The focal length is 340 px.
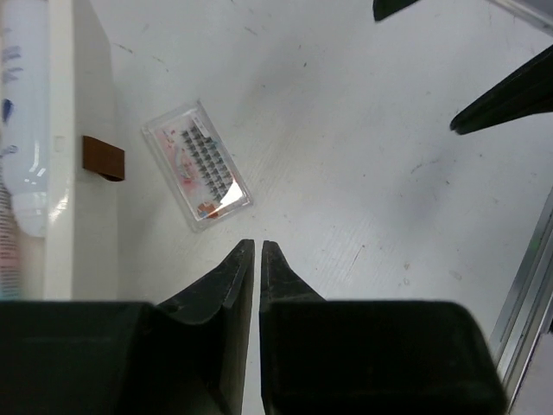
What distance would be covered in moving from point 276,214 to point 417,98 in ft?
0.668

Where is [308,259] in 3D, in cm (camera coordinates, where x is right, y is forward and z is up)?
(3.8, 33.1, -4.8)

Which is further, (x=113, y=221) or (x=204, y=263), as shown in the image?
(x=204, y=263)

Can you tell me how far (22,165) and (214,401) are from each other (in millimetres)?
199

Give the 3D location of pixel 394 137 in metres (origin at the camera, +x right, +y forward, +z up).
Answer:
(0.132, 0.359, 0.077)

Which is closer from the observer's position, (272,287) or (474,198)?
(272,287)

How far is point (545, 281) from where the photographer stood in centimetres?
34.9

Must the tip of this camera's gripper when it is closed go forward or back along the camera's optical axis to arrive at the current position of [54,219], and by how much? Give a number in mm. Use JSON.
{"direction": "forward", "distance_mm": 29}

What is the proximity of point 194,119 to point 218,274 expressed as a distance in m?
0.271

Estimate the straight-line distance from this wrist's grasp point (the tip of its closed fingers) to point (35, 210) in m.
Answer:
0.144

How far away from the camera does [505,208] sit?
35.8 cm

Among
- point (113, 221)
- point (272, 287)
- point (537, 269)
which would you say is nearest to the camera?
point (272, 287)

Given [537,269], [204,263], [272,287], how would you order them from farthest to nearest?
1. [537,269]
2. [204,263]
3. [272,287]

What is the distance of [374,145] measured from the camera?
0.356 metres

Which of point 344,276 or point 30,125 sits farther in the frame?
point 344,276

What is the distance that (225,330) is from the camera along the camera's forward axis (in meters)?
0.072

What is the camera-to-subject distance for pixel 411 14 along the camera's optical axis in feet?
1.267

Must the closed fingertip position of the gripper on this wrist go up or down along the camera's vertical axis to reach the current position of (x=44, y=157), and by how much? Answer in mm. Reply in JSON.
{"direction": "up", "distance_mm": 48}

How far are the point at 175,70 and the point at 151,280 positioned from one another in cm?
21.4

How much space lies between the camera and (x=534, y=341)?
336mm

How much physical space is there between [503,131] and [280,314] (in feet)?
1.432

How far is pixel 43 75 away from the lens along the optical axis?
20.6 cm

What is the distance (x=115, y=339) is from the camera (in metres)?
0.032

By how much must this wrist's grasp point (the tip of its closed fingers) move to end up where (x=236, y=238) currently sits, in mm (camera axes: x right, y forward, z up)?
(-27, 179, -10)

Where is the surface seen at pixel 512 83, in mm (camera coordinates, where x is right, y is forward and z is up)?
(84, 116, 44)

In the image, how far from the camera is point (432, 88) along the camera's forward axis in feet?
1.223
